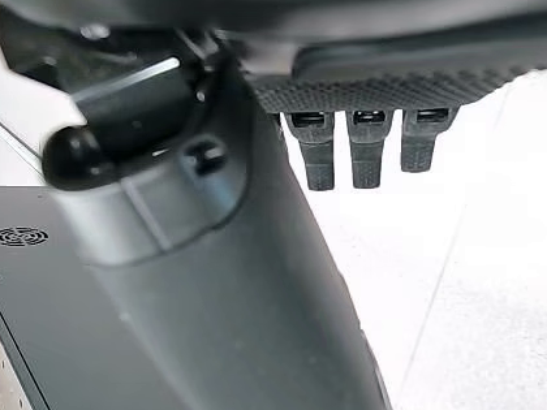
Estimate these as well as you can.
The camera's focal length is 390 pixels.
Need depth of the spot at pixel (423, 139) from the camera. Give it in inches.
About 5.8 in
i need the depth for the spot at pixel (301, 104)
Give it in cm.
About 7.9 cm
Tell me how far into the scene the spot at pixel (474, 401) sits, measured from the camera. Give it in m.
About 0.471 m
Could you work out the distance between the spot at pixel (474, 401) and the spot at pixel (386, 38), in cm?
About 55.9 cm
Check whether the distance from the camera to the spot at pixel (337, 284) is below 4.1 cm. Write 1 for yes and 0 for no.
0
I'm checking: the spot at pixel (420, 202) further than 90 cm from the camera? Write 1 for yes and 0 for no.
0
